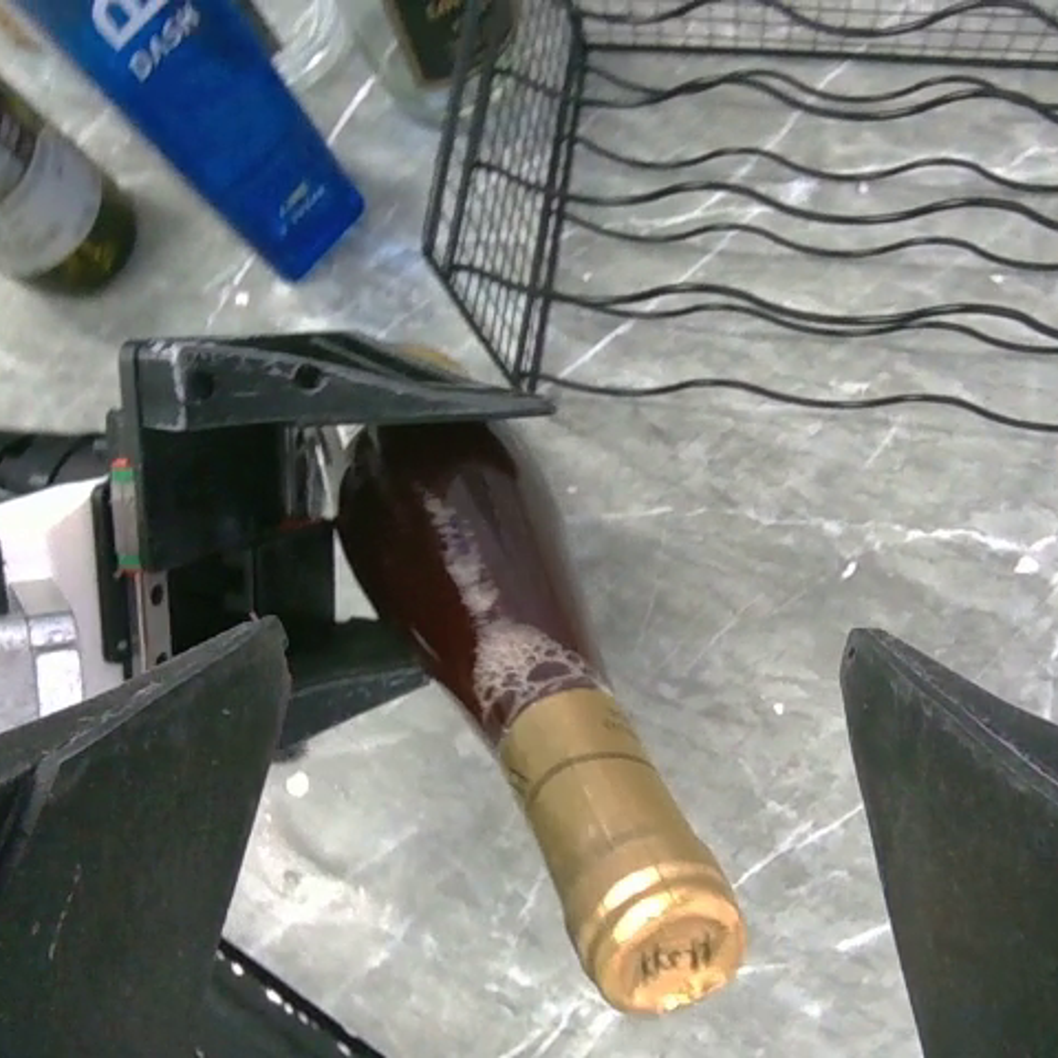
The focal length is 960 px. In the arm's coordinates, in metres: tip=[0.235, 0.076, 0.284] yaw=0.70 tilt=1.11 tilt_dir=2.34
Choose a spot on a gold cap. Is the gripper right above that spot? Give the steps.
Gold cap: at (640, 882)
Spot straight below the gripper: (676, 714)
Offset right in the image: about 0.010 m, ignoring height (the point only appears left of the landing spot because of the viewpoint)
Offset up in the image: about -0.038 m
Image right, in the arm's axes = (cos(yaw), sin(yaw)) = (cos(0.70), sin(0.70)) = (0.765, 0.644)
Image up, in the arm's axes = (-sin(yaw), cos(yaw)) = (-0.644, 0.765)
Move = offset right * image right + offset up * image up = 0.010 * (0.765, 0.644) + (-0.038) * (-0.644, 0.765) = (0.032, -0.023) m
Goal = tip + move = (0.235, 0.076) + (0.032, -0.023) = (0.267, 0.053) m
Distance to move = sqrt(0.032^2 + (-0.023)^2) = 0.039 m
Lined up (within 0.02 m)? 0.039 >= 0.02, so no
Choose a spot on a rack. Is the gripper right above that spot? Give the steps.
Rack: at (986, 208)
Spot straight below the gripper: (676, 714)
Offset right in the image: about 0.149 m
Offset up in the image: about 0.231 m
Image right, in the arm's axes = (cos(yaw), sin(yaw)) = (cos(0.70), sin(0.70)) = (0.765, 0.644)
Image up, in the arm's axes = (-sin(yaw), cos(yaw)) = (-0.644, 0.765)
Move = offset right * image right + offset up * image up = 0.149 * (0.765, 0.644) + 0.231 * (-0.644, 0.765) = (-0.035, 0.273) m
Goal = tip + move = (0.235, 0.076) + (-0.035, 0.273) = (0.200, 0.349) m
Distance to move = sqrt((-0.035)^2 + 0.273^2) = 0.275 m
Lined up (within 0.02 m)? 0.275 >= 0.02, so no
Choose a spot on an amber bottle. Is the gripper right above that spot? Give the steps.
Amber bottle: at (452, 541)
Spot straight below the gripper: (676, 714)
Offset right in the image: about -0.050 m
Offset up in the image: about 0.040 m
Image right, in the arm's axes = (cos(yaw), sin(yaw)) = (cos(0.70), sin(0.70)) = (0.765, 0.644)
Image up, in the arm's axes = (-sin(yaw), cos(yaw)) = (-0.644, 0.765)
Move = offset right * image right + offset up * image up = -0.050 * (0.765, 0.644) + 0.040 * (-0.644, 0.765) = (-0.064, -0.002) m
Goal = tip + move = (0.235, 0.076) + (-0.064, -0.002) = (0.171, 0.074) m
Distance to move = sqrt((-0.064)^2 + (-0.002)^2) = 0.064 m
Lined up (within 0.02 m)? 0.064 >= 0.02, so no
